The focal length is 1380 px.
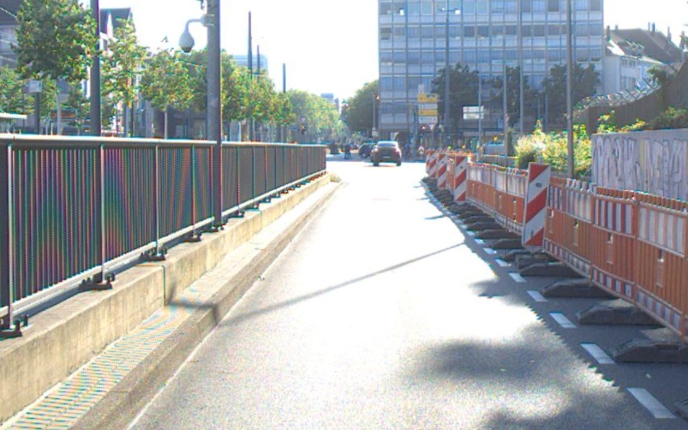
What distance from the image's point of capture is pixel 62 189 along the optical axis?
28.3 ft

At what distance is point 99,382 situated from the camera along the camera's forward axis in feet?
25.7

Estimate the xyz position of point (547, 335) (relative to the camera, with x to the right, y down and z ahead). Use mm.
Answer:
(1647, 933, 11223)

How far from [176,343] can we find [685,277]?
385 cm

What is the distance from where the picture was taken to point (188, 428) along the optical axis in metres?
7.41

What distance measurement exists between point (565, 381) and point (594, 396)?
1.80 feet

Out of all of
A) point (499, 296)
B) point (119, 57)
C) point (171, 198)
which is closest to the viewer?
point (171, 198)

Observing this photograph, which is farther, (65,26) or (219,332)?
(65,26)

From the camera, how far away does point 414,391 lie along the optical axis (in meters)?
8.66

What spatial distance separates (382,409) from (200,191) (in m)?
7.56

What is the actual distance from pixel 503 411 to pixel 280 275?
8.26m

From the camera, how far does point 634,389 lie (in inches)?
344

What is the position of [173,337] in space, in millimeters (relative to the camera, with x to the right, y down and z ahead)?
(-1181, 815, 9747)

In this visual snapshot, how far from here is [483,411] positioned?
803 centimetres

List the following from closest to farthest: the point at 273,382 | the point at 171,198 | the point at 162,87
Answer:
the point at 273,382 < the point at 171,198 < the point at 162,87

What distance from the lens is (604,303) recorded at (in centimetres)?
1245

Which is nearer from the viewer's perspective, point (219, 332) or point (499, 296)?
point (219, 332)

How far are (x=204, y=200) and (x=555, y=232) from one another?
4747 millimetres

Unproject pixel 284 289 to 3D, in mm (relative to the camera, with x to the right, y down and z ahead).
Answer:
(-621, 732, 14538)

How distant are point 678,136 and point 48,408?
56.5 ft

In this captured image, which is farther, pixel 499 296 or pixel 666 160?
pixel 666 160

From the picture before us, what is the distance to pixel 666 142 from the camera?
2360 centimetres

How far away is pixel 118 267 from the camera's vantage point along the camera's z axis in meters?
11.1
